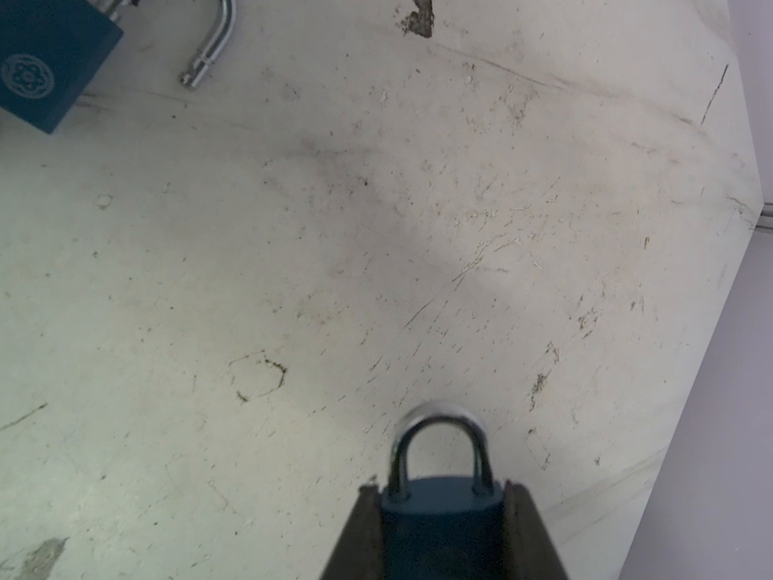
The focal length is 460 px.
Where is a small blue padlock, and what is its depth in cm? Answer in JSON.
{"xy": [441, 513], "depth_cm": 8.2}
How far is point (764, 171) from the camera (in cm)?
61.6
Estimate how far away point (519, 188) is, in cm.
27.9
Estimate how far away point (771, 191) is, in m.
0.640
